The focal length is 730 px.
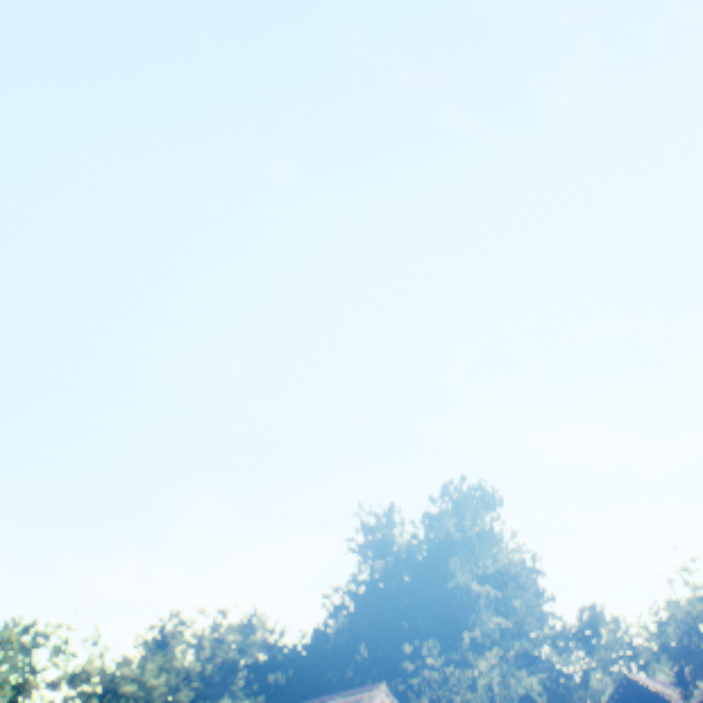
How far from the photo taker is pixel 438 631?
7643cm

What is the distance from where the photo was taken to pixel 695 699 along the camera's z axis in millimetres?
47923

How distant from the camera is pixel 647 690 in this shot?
48.1 metres

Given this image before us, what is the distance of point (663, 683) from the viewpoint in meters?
52.8

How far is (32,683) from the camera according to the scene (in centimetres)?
7227

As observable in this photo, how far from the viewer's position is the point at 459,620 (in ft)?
234

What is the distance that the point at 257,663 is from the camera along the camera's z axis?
81.1 metres
